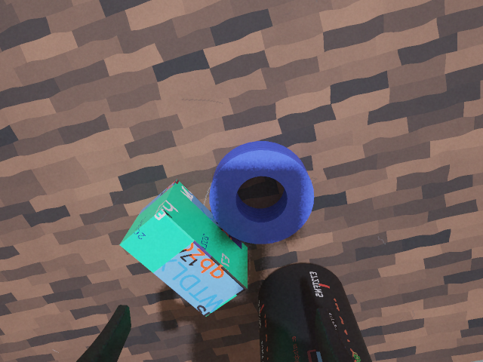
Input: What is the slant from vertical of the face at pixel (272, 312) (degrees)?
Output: 0
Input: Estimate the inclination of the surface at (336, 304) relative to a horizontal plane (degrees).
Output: 90
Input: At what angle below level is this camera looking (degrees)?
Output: 67
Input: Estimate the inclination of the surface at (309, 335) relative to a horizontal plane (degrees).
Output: 90
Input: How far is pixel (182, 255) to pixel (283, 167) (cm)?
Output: 7.8
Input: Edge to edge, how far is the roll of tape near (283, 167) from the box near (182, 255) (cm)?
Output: 0.5
